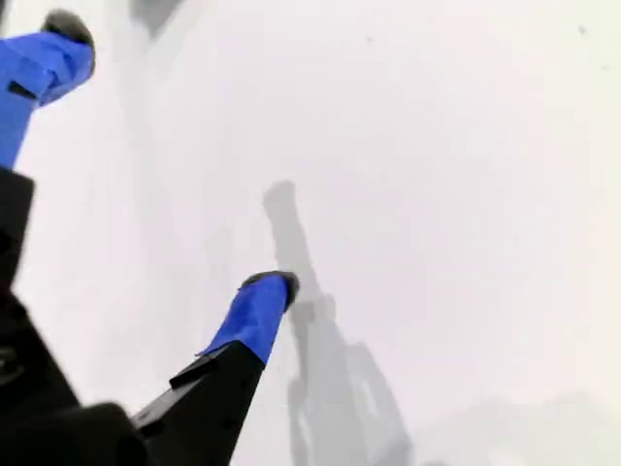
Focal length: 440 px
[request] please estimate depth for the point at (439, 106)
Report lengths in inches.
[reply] about 4.3 inches
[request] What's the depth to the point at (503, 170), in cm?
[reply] about 10.0 centimetres
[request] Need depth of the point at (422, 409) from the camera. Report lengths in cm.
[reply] about 10.9 centimetres
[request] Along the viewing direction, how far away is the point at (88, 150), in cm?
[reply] about 21.5 centimetres
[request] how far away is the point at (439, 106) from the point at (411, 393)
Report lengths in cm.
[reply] about 7.3 centimetres
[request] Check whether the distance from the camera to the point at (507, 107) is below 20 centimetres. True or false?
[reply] true
